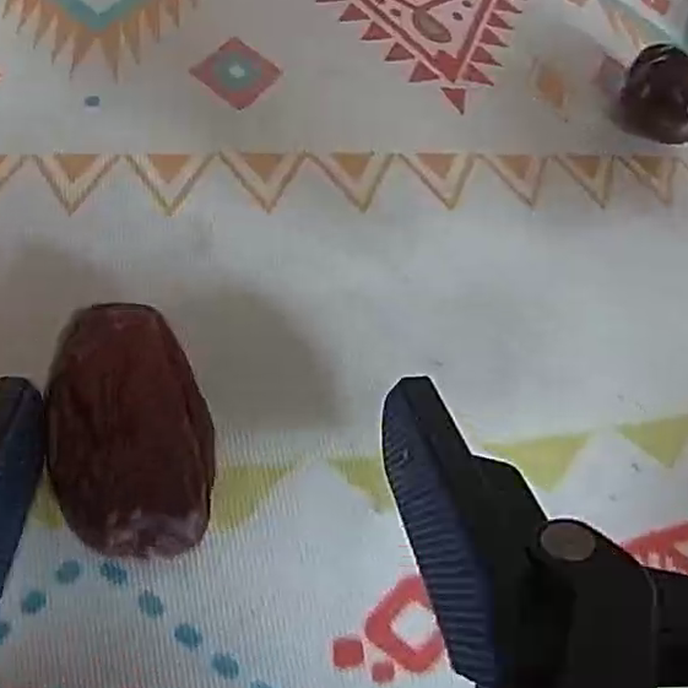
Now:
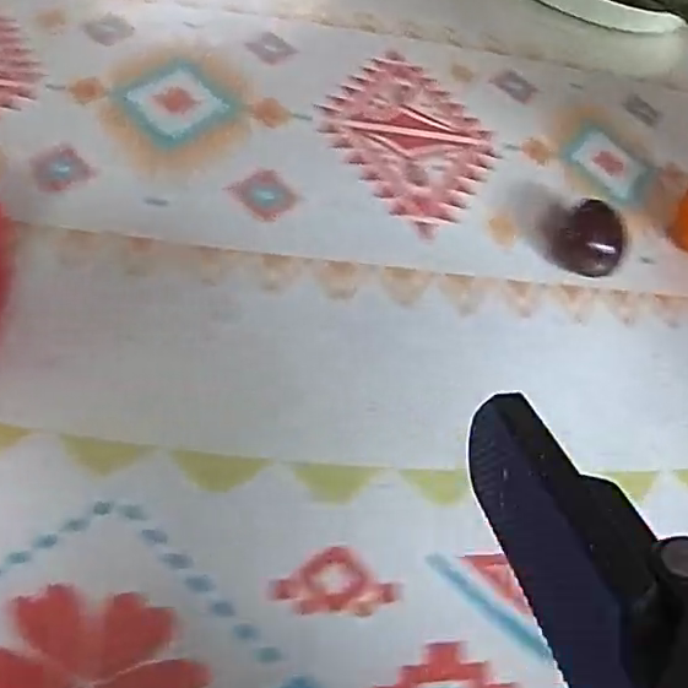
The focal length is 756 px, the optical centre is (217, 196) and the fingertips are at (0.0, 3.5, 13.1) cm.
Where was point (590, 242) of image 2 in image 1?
[671, 95]
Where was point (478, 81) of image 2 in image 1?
out of view
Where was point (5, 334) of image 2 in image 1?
out of view
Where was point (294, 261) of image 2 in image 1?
[288, 159]
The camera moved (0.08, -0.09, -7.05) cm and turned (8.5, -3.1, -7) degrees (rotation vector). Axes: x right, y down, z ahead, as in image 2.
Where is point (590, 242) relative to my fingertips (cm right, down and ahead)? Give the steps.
Same point in image 1: (671, 95)
Lens distortion: too large to triangulate
Depth ≈ 23.4 cm
Right of the camera ≈ 12.6 cm
Down from the camera ≈ 1.5 cm
Offset = (right, down, depth) - fingertips = (12.6, 1.5, 23.4) - (0.0, 3.5, 13.1) = (12.6, -2.0, 10.3) cm
Would the fingertips close on that exact spot? no
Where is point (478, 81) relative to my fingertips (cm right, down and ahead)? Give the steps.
Same point in image 1: out of view, so can't triangulate
Depth ≈ 32.4 cm
Right of the camera ≈ 11.8 cm
Down from the camera ≈ -5.2 cm
Offset = (right, down, depth) - fingertips = (11.8, -5.2, 32.4) - (0.0, 3.5, 13.1) = (11.8, -8.7, 19.3) cm
Would the fingertips close on that exact spot? no
